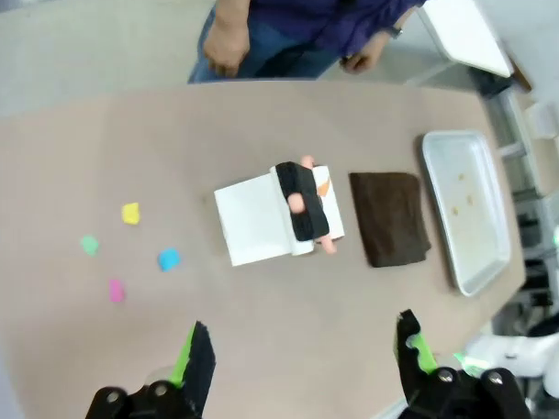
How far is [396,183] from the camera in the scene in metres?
0.586

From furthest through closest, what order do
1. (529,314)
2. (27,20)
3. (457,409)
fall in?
(529,314)
(27,20)
(457,409)

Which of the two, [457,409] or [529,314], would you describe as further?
[529,314]

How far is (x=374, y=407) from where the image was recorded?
493mm

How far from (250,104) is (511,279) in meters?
0.840

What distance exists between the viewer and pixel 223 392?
389mm

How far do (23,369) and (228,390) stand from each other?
26.9cm

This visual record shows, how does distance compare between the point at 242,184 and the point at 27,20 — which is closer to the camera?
the point at 242,184

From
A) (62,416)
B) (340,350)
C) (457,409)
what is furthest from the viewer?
(340,350)

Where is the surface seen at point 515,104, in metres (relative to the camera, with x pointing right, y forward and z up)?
(1.355, 1.512, 0.610)

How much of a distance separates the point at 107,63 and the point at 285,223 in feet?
4.168

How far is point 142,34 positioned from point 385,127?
1.250 meters

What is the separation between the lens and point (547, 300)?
4.847 ft

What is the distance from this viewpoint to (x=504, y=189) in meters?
0.827

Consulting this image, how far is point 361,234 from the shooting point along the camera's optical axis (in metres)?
0.537

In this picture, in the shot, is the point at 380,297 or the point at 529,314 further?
the point at 529,314

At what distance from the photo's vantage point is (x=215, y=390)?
1.264 ft

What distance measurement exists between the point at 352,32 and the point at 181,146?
388mm

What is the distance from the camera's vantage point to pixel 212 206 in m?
0.431

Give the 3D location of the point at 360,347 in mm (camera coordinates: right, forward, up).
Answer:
(132, 498, -224)

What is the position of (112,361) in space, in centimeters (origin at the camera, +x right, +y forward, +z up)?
(-20.0, 33.6, -18.2)

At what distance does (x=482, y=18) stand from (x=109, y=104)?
61.43 inches

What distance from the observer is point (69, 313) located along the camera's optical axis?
32.4 cm
